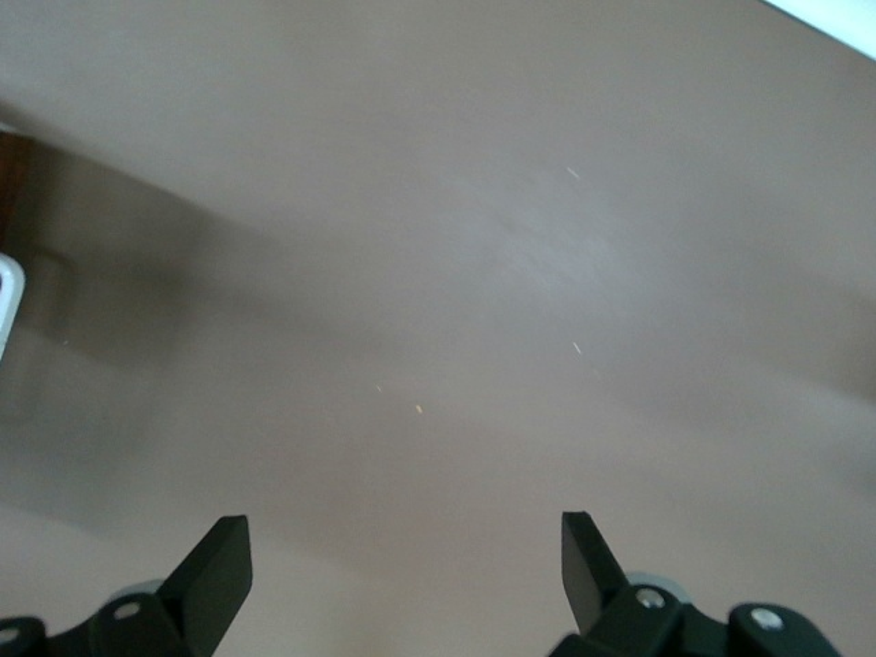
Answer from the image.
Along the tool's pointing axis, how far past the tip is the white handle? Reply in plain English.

8.2 inches along the approach axis.

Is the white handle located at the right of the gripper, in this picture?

No

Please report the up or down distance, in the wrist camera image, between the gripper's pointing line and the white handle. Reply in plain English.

You need 3.1 inches up.

